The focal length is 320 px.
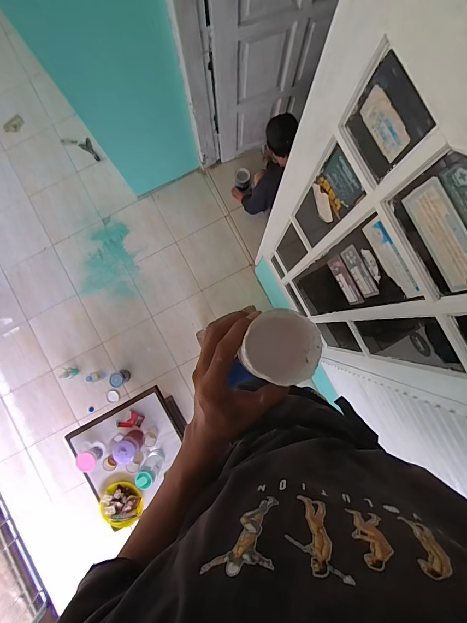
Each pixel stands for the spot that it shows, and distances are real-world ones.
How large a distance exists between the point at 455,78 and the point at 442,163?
0.100 meters

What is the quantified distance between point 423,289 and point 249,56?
56.29 inches

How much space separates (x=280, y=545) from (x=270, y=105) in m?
2.071

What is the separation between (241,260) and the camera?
7.697 ft

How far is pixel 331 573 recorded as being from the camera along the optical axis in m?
0.205

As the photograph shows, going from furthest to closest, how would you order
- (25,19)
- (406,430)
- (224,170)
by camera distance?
(224,170), (25,19), (406,430)

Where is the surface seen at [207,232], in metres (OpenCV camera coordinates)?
(-0.186, -0.576, 2.314)

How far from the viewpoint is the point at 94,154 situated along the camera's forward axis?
2185 mm

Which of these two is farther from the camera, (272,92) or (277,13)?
(272,92)

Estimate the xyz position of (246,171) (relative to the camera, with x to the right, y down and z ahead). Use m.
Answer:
(0.085, -0.942, 2.135)

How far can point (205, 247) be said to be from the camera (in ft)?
7.615

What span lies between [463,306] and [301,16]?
4.609 ft

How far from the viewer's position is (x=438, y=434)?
770 millimetres

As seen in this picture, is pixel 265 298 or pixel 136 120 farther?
pixel 265 298

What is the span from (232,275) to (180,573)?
2.160 meters

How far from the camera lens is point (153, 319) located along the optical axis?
7.551 feet

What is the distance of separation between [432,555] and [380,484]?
104 mm

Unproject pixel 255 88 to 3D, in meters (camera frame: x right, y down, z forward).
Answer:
(0.113, -1.156, 1.648)

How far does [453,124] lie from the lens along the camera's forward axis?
0.355m

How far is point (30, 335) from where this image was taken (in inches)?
90.20

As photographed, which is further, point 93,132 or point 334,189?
point 93,132

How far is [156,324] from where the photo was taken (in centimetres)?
229.9

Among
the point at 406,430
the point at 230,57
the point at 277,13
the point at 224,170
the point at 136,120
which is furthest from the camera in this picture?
the point at 224,170
